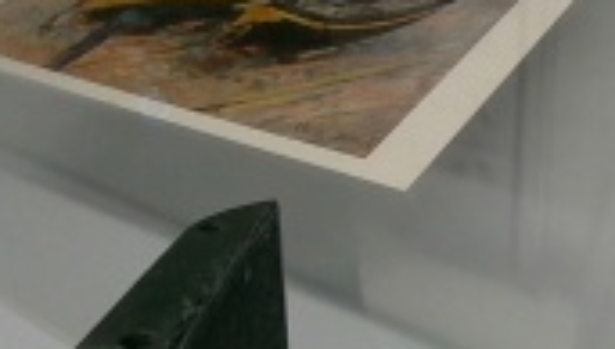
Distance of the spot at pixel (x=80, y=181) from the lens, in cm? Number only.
26.9
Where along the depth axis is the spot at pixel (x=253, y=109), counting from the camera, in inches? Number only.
6.9
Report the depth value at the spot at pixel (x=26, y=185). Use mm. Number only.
279
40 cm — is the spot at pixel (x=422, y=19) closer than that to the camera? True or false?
True
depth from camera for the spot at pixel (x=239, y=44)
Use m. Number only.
0.199
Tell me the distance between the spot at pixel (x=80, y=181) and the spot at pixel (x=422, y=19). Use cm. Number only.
13.4
